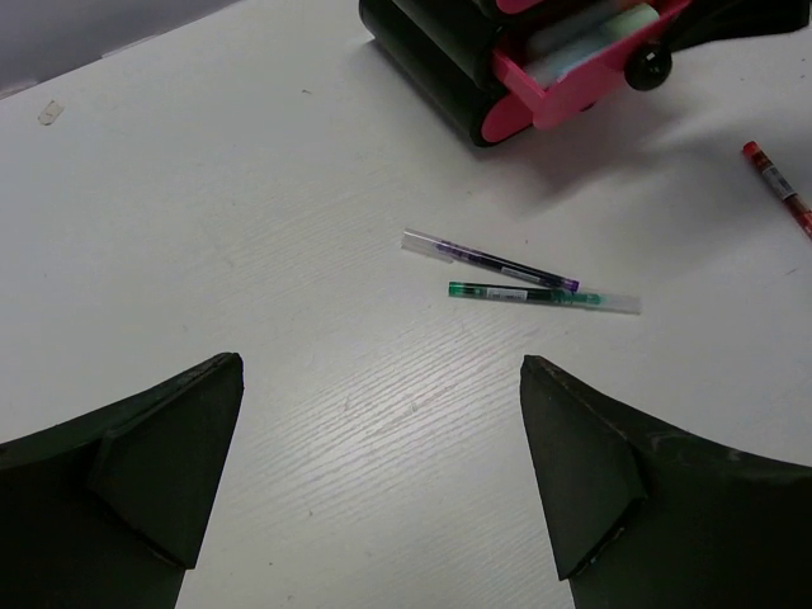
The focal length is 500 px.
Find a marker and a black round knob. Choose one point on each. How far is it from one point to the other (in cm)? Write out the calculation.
Marker: pixel (613, 303), depth: about 37.1 cm
Black round knob: pixel (650, 64), depth: about 33.9 cm
Difference across the image: about 16.5 cm
Depth difference = 37.1 - 33.9 = 3.2 cm
Straight-line distance = sqrt(difference across the image^2 + depth difference^2) = sqrt(16.5^2 + 3.2^2) = 16.8 cm
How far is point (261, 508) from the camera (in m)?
0.332
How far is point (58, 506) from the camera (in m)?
0.070
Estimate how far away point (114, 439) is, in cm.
8.4
